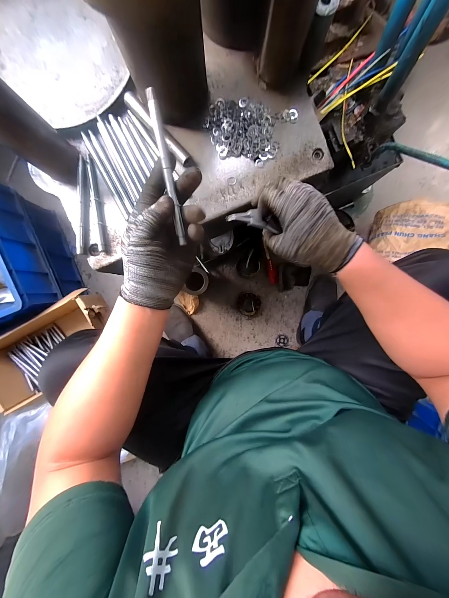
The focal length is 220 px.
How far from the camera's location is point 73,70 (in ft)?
1.146

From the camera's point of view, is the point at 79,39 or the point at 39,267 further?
the point at 39,267

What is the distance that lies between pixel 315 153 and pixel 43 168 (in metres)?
0.453

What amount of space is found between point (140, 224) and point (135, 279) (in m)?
0.062

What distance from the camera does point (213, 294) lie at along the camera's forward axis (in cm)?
82.7

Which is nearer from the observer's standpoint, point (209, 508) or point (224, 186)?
point (209, 508)

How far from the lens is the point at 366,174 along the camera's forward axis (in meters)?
0.567

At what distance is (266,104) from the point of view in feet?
1.222

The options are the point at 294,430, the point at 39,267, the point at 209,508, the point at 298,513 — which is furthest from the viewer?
the point at 39,267

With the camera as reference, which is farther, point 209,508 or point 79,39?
point 79,39

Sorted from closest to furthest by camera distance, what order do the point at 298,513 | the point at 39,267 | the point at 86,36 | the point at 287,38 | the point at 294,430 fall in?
the point at 298,513, the point at 294,430, the point at 287,38, the point at 86,36, the point at 39,267

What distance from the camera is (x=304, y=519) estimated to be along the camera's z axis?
177 millimetres

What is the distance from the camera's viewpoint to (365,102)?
44.8 centimetres

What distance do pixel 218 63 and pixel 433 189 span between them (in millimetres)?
945

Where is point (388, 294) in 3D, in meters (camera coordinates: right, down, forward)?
(0.217, -0.005, 0.289)

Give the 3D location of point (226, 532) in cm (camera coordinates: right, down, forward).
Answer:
(0.1, 19.8, 18.6)

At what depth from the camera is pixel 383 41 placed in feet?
1.175

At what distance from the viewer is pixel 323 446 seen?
0.742ft

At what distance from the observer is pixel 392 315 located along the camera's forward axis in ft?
0.979

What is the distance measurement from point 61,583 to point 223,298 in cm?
69.7

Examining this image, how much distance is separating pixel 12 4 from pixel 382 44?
1.960ft

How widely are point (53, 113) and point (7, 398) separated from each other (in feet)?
2.488

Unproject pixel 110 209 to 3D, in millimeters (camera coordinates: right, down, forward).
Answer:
(-199, -156, 381)
